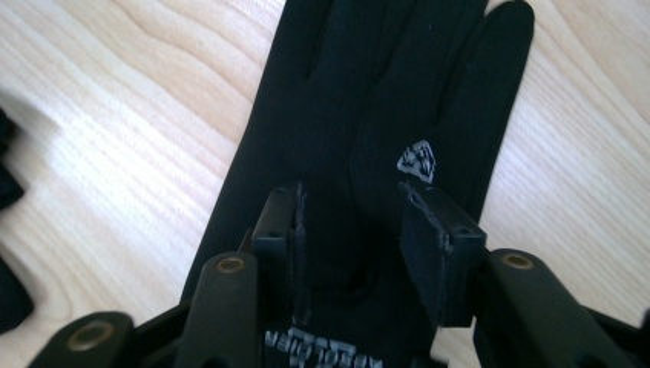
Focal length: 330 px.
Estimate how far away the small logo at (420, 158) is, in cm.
11.0
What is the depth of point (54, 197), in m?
0.140
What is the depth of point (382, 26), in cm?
12.8
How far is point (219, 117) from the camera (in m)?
0.141
